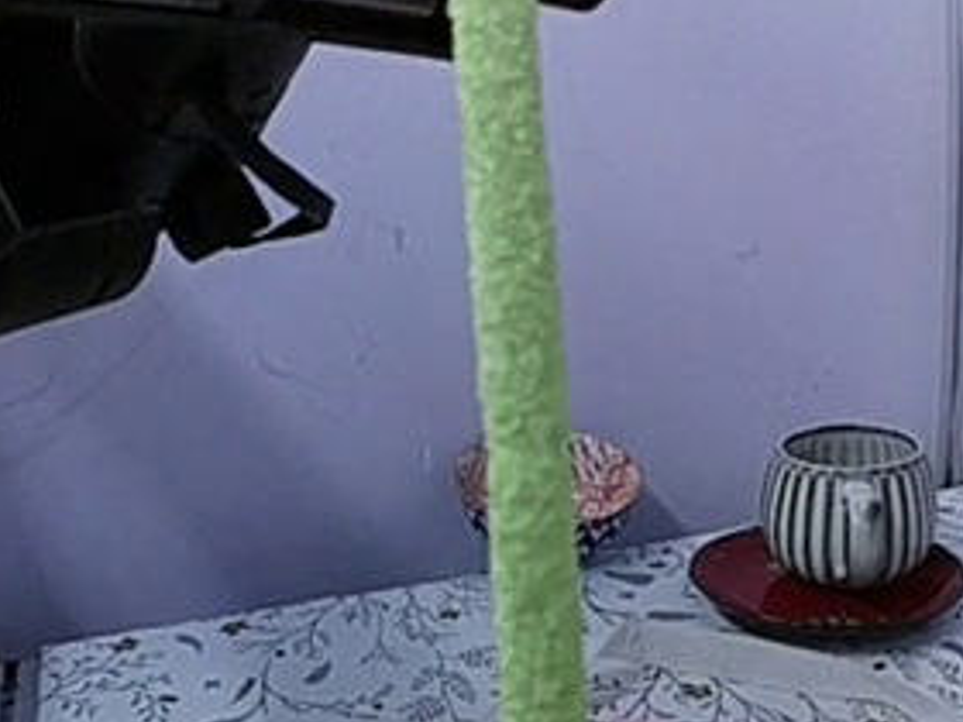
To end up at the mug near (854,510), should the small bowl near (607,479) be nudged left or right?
Right

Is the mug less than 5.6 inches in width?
Yes

